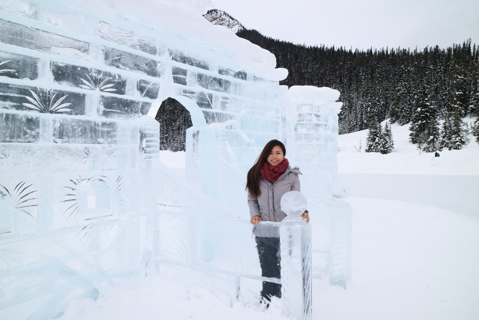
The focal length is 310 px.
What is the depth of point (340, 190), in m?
3.58
